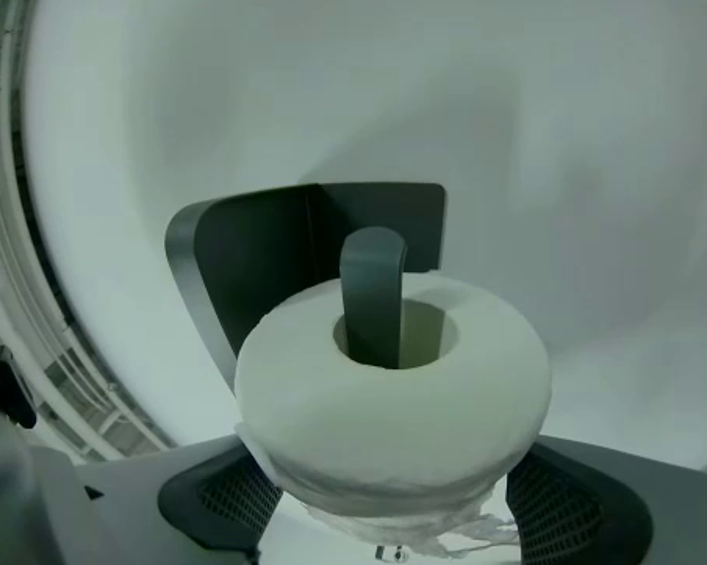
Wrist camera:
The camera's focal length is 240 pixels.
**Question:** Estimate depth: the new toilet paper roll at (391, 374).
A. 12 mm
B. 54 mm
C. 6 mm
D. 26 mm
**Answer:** B.

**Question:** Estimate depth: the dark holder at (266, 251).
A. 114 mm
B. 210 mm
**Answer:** A.

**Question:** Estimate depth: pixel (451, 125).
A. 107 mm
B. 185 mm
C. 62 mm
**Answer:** A.

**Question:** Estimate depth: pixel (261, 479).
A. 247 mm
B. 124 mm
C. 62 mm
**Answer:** C.

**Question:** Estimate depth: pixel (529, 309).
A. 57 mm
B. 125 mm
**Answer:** B.

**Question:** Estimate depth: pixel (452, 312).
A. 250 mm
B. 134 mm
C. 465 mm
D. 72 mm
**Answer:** D.

